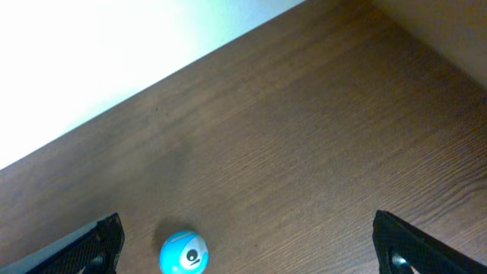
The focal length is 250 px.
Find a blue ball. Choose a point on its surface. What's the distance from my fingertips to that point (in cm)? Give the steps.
Where the fingertips would meet: at (240, 226), depth ~ 9.5 cm
Blue ball: at (185, 256), depth ~ 28.1 cm
Forward = object depth - fingertip depth = 28.1 - 9.5 = 18.6 cm
Right of the fingertips ~ -6.4 cm
Down from the fingertips ~ 10.2 cm
Distance = sqrt(forward**2 + right**2 + down**2) = sqrt(18.6**2 + (-6.4)**2 + 10.2**2) = 22.2 cm
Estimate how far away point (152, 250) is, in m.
0.345
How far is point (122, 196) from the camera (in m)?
0.385
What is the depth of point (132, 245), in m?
0.352
